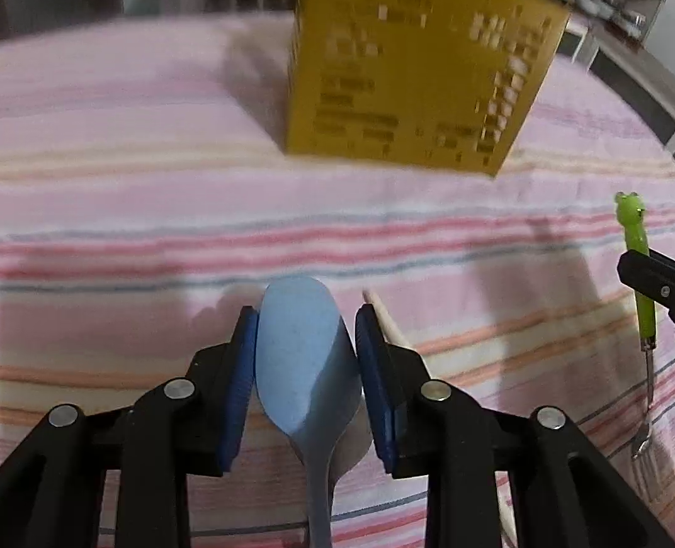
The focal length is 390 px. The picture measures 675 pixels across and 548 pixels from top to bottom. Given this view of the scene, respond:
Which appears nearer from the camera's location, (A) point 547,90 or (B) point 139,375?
(B) point 139,375

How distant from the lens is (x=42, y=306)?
140 millimetres

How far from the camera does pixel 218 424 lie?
2.73 inches

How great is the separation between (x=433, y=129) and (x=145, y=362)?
20.0 centimetres

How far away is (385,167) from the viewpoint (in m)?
0.231

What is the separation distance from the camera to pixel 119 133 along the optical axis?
203 millimetres

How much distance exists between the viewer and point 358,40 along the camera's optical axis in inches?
6.64

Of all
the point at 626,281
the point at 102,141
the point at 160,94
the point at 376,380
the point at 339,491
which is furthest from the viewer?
the point at 160,94

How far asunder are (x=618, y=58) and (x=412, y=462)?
159.5 cm

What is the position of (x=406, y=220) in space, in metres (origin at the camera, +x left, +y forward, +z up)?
(-0.038, 0.209, 0.029)

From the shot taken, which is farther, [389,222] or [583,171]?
[583,171]

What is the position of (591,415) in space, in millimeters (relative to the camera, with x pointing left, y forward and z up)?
(-136, 166, -80)

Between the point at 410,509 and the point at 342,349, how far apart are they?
0.080 metres

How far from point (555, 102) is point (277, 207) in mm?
347

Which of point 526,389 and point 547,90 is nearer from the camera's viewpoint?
point 526,389

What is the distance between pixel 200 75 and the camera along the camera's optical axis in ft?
0.813

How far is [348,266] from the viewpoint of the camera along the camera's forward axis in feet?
0.613

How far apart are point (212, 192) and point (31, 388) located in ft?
0.442

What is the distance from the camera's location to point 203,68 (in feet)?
0.832

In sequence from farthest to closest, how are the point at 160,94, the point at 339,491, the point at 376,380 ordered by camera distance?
1. the point at 160,94
2. the point at 339,491
3. the point at 376,380

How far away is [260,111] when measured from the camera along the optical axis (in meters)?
0.238

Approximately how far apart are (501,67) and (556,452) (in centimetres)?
20.3

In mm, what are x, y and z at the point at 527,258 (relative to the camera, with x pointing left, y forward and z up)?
(-114, 215, 6)
